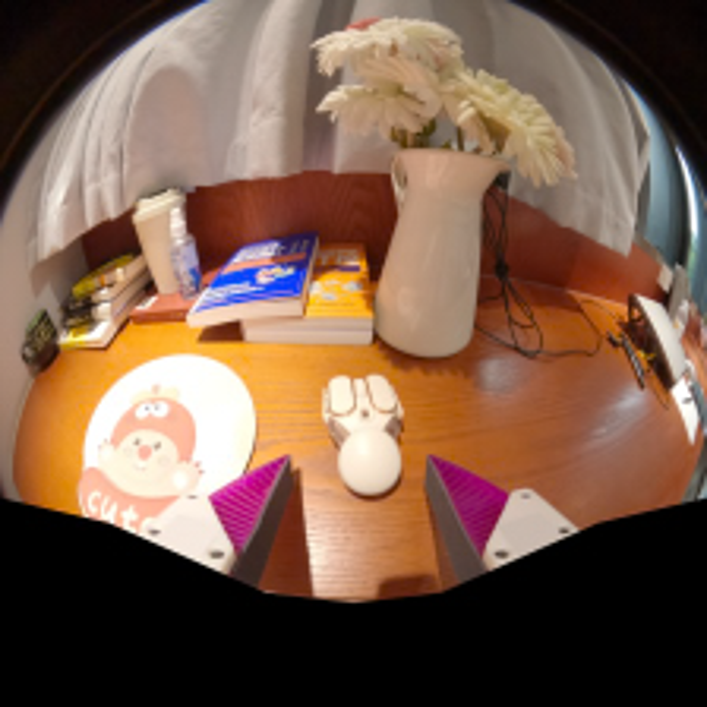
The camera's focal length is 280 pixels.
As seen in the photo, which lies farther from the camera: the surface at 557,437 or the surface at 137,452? The surface at 557,437.
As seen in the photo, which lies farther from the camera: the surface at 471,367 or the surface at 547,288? The surface at 547,288.
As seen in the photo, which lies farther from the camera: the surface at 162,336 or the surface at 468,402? The surface at 162,336.
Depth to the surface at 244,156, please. About 12.2 in.
